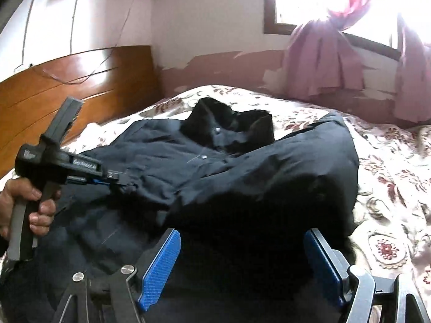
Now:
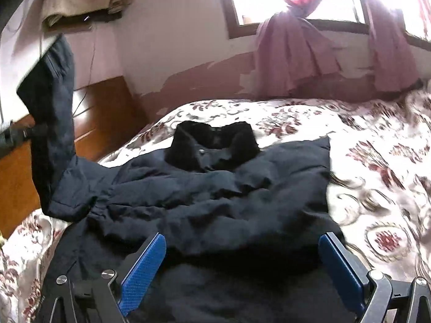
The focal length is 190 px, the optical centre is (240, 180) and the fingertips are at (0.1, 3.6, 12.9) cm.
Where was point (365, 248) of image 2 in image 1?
[367, 251]
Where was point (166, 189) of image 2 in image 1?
[177, 159]
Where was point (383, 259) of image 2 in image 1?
[381, 265]
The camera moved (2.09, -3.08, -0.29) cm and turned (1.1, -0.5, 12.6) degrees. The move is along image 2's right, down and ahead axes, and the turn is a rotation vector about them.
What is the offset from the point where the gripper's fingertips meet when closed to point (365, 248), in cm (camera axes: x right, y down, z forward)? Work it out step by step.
Same point in image 1: (367, 251)
Lens distortion: too large to triangulate
Estimated depth ≈ 20.1 cm
Right of the camera ≈ 16.7 cm
Down from the camera ≈ 9.1 cm
Offset = (right, down, depth) - fingertips = (16.7, 9.1, 20.1) - (0.1, 3.6, 12.9) = (16.6, 5.5, 7.2) cm
Would closing now pinch that exact spot? no
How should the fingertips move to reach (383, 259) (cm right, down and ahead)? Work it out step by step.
Same point in image 1: (381, 265)
Lens distortion: too large to triangulate
Estimated depth ≈ 17.9 cm
Right of the camera ≈ 18.7 cm
Down from the camera ≈ 10.4 cm
Offset = (right, down, depth) - fingertips = (18.7, 10.4, 17.9) - (0.1, 3.6, 12.9) = (18.6, 6.8, 5.0) cm
Would closing now pinch that exact spot? no
